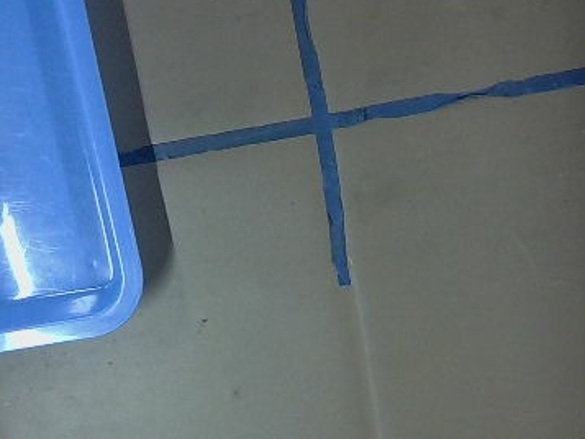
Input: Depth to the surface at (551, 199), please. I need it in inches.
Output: 18.4 in
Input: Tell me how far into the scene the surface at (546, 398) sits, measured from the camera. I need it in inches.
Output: 19.3 in
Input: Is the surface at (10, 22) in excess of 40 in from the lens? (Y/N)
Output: N
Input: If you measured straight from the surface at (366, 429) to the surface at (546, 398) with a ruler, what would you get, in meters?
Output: 0.119 m
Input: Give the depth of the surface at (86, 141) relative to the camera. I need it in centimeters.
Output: 46.7 cm
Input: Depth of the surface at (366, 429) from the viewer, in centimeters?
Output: 49.6 cm
